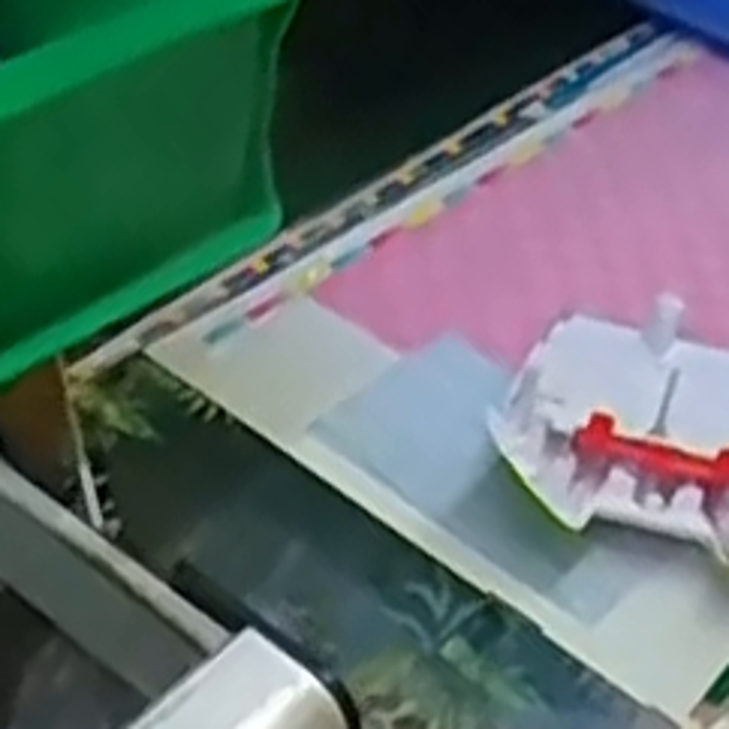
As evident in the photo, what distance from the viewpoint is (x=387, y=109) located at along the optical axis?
0.900 m

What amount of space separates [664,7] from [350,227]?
203 millimetres

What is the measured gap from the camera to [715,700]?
0.464m

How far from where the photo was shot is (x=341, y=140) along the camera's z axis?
0.931 metres

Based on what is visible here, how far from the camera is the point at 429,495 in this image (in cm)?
51.4

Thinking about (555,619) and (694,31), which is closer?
(555,619)

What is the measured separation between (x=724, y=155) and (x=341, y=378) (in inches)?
8.18

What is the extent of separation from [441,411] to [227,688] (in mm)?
276

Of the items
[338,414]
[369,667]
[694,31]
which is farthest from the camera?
[694,31]

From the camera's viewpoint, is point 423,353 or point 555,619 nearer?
point 555,619

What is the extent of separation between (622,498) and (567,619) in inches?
1.54

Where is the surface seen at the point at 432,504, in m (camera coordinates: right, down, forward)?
(0.020, 0.040, 0.512)

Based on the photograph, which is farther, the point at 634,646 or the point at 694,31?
the point at 694,31

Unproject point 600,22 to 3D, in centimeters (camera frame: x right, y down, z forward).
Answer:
(10.4, -15.0, 76.6)

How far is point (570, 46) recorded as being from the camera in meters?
0.790

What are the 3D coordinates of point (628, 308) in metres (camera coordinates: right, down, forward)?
(0.087, -0.019, 0.584)

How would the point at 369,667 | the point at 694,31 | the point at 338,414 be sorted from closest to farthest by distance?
1. the point at 369,667
2. the point at 338,414
3. the point at 694,31

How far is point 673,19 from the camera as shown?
72.9 cm

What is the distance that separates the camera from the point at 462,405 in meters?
0.549

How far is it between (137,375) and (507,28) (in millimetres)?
341

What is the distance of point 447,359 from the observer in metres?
0.561

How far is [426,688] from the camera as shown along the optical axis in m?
0.464

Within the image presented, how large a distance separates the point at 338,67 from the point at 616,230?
303mm
